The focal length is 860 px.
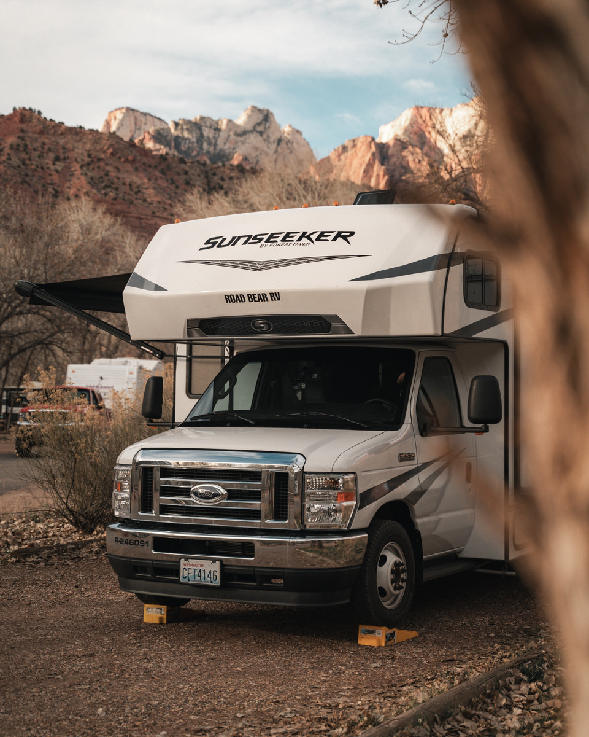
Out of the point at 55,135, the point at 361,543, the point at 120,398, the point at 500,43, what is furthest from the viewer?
the point at 55,135

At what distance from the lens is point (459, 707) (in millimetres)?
4637

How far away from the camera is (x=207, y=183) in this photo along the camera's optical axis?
79625 millimetres

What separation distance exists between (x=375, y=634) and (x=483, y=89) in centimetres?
552

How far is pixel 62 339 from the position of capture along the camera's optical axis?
95.3ft

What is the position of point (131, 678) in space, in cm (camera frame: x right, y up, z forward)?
(-102, -194, 537)

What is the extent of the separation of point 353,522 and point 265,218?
2.89 metres

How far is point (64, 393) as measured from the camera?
1202 centimetres

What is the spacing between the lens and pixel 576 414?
115 cm

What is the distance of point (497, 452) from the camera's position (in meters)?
7.43

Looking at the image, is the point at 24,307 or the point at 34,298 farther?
the point at 24,307

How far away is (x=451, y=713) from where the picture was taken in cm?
457

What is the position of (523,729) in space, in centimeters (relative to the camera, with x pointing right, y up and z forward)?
(121, -191, 454)

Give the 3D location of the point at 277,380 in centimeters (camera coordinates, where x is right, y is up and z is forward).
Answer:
(-15, -10, 746)

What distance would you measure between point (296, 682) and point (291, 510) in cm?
113

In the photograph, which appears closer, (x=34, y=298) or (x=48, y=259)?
(x=34, y=298)

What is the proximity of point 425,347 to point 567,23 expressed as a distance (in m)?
6.20

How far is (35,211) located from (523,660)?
37300 millimetres

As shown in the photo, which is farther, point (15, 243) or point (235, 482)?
point (15, 243)

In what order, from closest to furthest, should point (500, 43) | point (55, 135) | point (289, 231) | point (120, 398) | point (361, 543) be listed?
point (500, 43) → point (361, 543) → point (289, 231) → point (120, 398) → point (55, 135)

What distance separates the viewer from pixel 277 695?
16.6ft

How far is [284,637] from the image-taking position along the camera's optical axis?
647 centimetres

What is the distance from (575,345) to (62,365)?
38353 millimetres
